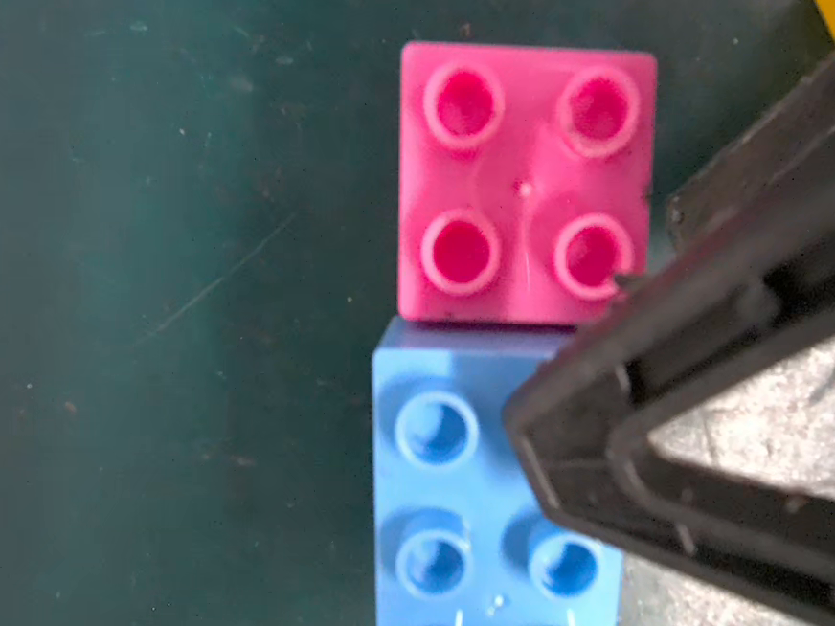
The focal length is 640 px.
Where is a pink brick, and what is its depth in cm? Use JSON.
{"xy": [527, 124], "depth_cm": 8.1}
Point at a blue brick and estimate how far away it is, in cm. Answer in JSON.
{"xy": [494, 592], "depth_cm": 8.6}
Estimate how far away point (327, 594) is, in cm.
14.3
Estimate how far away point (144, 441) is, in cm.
13.6
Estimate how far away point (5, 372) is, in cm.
13.3
